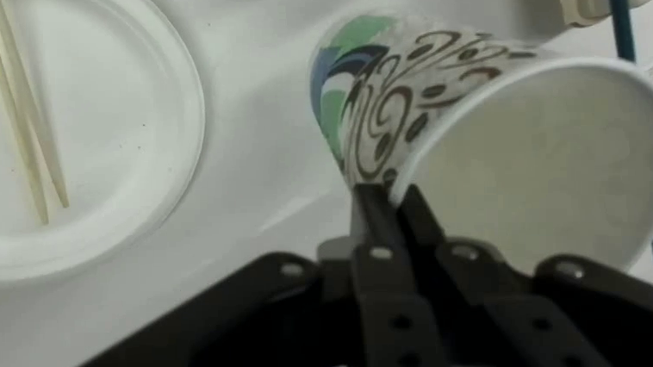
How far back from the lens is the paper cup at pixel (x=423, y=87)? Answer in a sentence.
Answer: That's 170 mm.
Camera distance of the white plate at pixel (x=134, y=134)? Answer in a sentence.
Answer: The camera is 393 mm from the white plate at pixel (x=134, y=134).
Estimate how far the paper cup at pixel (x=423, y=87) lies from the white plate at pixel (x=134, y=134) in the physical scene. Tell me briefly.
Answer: Somewhere around 268 mm.
